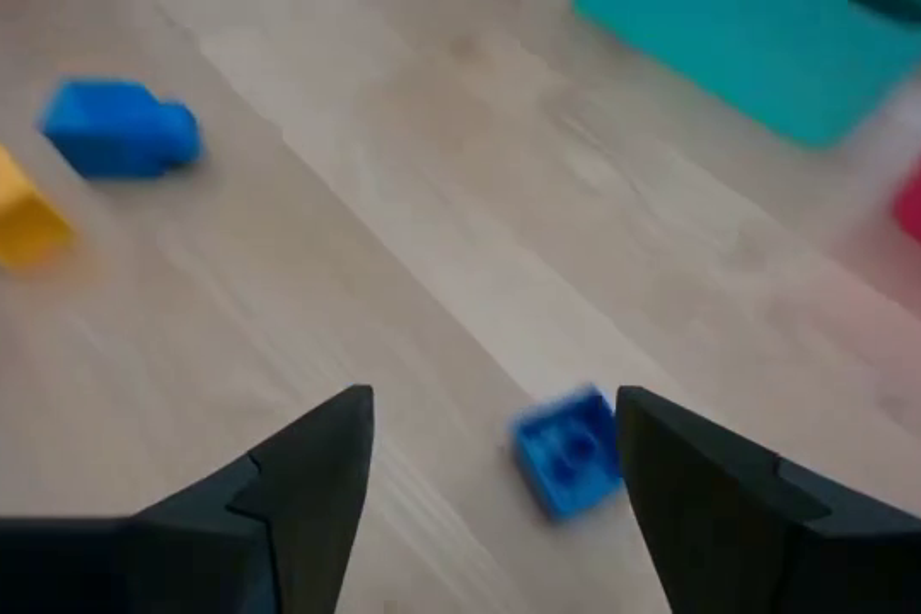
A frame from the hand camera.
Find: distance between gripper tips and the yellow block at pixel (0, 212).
The yellow block at pixel (0, 212) is 0.23 m away.
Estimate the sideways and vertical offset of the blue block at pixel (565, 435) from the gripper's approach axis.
In gripper coordinates, pointing the fingers straight at the blue block at pixel (565, 435) calls for a shift of 0.03 m to the right and 0.04 m down.
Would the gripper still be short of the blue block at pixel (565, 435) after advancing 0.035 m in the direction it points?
Yep.
